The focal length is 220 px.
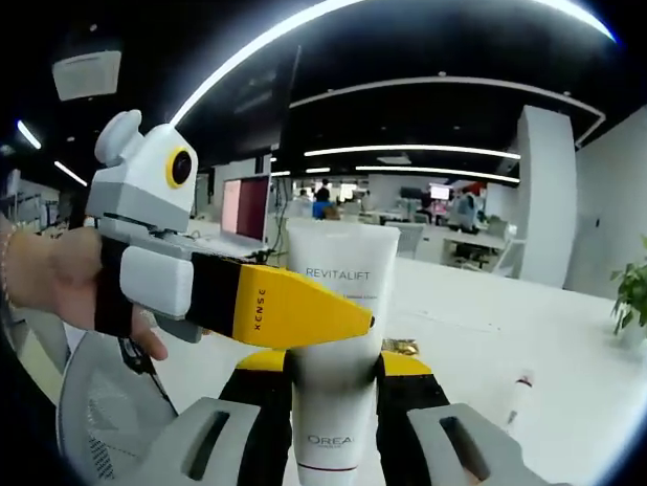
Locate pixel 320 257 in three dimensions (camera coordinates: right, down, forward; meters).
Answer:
(-0.001, 0.006, 0.090)

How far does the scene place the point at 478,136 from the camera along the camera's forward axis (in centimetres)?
332.1

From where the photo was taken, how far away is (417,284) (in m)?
0.791

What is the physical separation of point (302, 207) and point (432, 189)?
337.0 cm

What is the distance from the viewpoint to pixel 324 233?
0.090 meters

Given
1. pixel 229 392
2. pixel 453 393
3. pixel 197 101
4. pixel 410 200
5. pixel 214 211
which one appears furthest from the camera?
pixel 410 200

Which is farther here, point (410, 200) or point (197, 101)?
point (410, 200)

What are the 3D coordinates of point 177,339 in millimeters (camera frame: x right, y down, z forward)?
(-335, 215, 387)

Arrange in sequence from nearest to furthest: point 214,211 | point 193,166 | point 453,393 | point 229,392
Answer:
1. point 229,392
2. point 193,166
3. point 453,393
4. point 214,211

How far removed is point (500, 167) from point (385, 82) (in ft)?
13.515

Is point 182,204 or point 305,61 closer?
point 182,204

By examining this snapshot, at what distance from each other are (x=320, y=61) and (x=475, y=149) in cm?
385.7

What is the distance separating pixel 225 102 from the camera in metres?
0.729

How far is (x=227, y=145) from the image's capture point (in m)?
0.702

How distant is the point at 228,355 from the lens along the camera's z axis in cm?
37.2

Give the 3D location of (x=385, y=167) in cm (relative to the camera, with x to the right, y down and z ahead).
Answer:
(165.2, -205.0, 553.9)

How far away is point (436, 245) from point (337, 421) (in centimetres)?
250.8

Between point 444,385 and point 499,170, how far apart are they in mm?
6171

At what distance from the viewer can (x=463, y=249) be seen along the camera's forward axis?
3.175 meters

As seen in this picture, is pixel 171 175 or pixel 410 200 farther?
pixel 410 200

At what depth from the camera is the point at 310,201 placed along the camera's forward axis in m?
3.527

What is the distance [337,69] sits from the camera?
228.4 centimetres

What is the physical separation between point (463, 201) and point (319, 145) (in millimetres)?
3773
